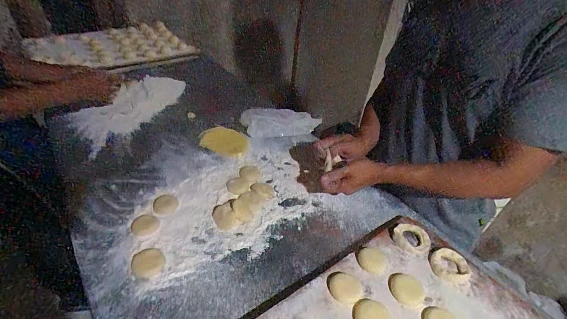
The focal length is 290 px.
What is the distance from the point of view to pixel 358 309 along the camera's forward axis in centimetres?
46.8

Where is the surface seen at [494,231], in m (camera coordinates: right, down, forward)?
(1.125, 0.386, 1.569)

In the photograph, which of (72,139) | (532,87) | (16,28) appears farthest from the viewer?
(16,28)

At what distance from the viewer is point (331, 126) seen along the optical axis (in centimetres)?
86.7

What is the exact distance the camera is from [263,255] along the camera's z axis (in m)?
0.57

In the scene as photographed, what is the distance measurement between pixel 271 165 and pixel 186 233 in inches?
11.02

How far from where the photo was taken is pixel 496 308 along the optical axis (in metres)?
0.50

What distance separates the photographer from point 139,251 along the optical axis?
532 millimetres

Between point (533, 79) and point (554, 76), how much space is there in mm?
27

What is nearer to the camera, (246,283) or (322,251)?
(246,283)

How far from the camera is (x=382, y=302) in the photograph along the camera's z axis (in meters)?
0.49

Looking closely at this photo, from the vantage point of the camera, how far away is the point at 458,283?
1.739ft

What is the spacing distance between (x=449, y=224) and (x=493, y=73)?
1.146 ft

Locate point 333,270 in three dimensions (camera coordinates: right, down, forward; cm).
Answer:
(8.9, 19.8, 52.3)

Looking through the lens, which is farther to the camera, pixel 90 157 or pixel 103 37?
pixel 103 37

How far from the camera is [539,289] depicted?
143.8 cm

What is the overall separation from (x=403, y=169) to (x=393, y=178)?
0.093ft

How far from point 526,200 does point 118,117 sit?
6.059 ft

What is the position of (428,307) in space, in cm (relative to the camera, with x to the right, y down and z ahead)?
(24.1, 24.6, 49.1)

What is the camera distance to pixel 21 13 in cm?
102.0

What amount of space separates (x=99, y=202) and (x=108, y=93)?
1.343 ft

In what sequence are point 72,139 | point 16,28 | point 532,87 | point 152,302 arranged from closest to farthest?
1. point 152,302
2. point 532,87
3. point 72,139
4. point 16,28

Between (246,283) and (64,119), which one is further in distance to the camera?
(64,119)
